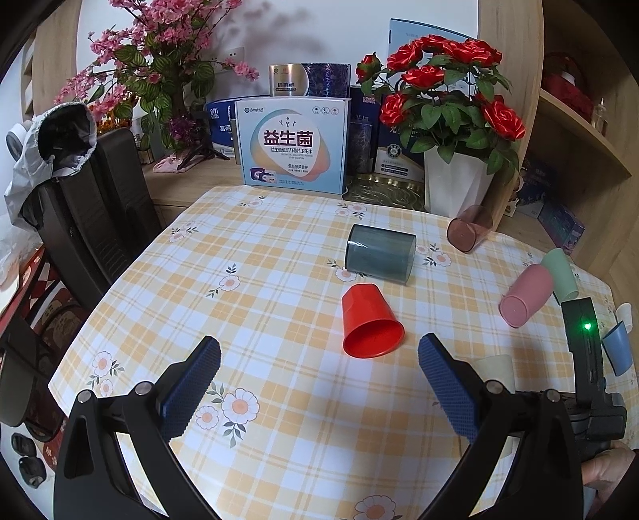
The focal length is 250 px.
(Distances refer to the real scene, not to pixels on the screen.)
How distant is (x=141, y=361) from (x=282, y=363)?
185mm

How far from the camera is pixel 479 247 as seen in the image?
0.418 metres

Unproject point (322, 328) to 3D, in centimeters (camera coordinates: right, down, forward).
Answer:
(0.5, 7.4, 28.8)

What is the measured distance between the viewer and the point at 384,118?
1.261 ft

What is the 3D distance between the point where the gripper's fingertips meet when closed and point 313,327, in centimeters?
16.2

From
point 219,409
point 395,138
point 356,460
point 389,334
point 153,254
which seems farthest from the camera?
point 395,138

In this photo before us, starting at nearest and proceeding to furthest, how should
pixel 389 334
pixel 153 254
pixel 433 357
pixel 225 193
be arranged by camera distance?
pixel 433 357 → pixel 389 334 → pixel 153 254 → pixel 225 193

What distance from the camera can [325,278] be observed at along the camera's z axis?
34.7 centimetres

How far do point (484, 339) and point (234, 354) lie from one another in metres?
0.324

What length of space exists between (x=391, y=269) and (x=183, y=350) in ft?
0.936

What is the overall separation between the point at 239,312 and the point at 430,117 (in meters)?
0.390

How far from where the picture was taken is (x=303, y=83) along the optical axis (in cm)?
50.7

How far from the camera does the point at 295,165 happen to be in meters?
0.564

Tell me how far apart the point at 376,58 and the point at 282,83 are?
26.0 cm

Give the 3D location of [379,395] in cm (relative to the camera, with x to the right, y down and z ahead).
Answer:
(6.4, 13.5, 22.7)

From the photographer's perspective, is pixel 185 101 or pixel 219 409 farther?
pixel 185 101

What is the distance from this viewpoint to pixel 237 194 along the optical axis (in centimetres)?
53.0

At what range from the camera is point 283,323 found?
0.290 m

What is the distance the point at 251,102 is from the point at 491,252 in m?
0.622

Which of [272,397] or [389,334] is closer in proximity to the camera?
[272,397]

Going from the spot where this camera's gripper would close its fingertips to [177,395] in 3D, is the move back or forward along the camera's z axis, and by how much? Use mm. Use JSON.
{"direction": "back", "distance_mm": 65}

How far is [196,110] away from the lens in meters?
0.662

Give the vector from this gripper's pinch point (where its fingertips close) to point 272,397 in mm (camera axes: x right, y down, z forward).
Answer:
(-46, 99, 92)

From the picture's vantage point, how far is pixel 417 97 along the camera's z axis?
12.81 inches

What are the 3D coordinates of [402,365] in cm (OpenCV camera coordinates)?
(9.6, 11.3, 25.3)

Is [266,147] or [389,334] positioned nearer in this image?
[389,334]

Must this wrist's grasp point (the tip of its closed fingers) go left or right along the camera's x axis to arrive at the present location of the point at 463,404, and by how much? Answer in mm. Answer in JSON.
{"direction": "right", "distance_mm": 51}
